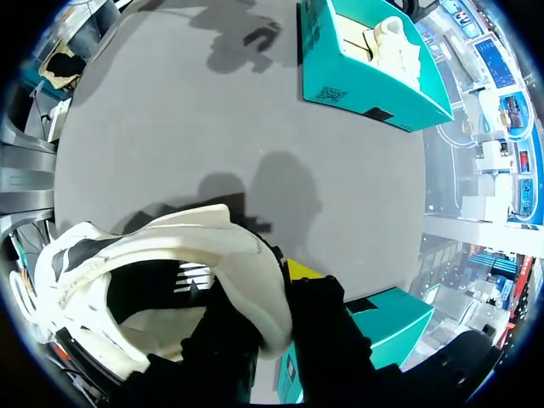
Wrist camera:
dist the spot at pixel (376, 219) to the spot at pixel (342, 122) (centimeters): 20.1
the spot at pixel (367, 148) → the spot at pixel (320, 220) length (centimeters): 17.2
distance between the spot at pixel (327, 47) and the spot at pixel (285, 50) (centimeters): 14.7
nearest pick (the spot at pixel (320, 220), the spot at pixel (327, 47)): spot at pixel (327, 47)
